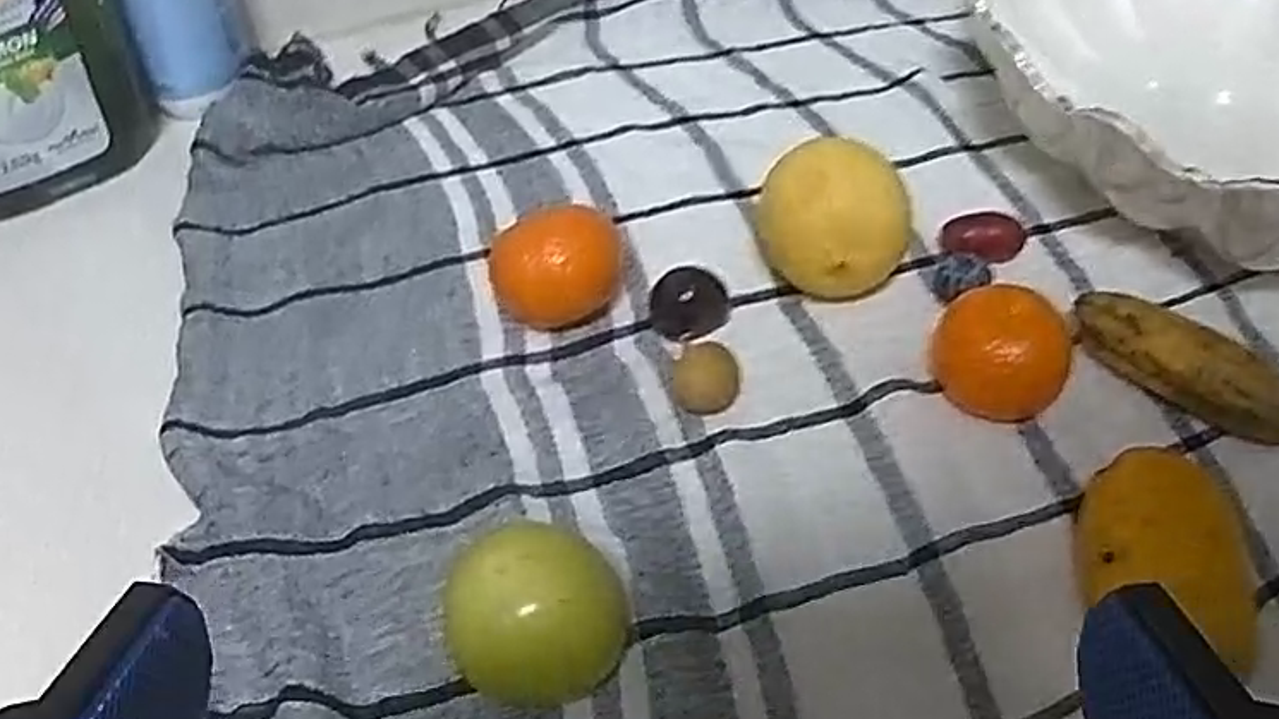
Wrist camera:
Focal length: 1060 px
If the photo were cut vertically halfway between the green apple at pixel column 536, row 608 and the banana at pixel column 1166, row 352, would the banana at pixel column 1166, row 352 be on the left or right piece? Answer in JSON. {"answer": "right"}
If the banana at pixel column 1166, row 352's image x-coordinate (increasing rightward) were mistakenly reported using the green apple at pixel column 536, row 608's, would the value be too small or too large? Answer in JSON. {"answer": "too small"}
